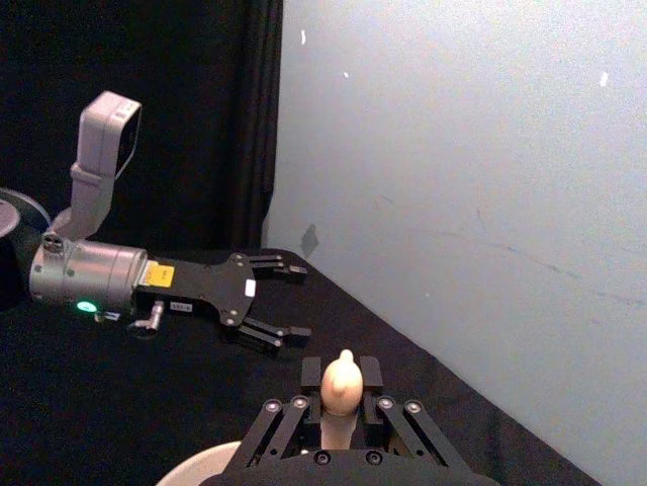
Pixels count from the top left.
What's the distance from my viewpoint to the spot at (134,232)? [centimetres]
90.7 cm
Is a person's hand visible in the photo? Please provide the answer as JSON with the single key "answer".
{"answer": "no"}
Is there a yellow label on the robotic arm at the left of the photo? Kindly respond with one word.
Yes
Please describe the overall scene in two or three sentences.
A robotic arm with a silver wrist and a black two-fingered gripper extends from the left over a black surface. In the foreground, another black gripper holds a pale, rounded object with a small tip, above the edge of a whitish, curved item. A dark curtain hangs at the back left, and a pale, lightly marked wall or panel fills the right side.
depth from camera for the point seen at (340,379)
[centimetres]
14.1 cm
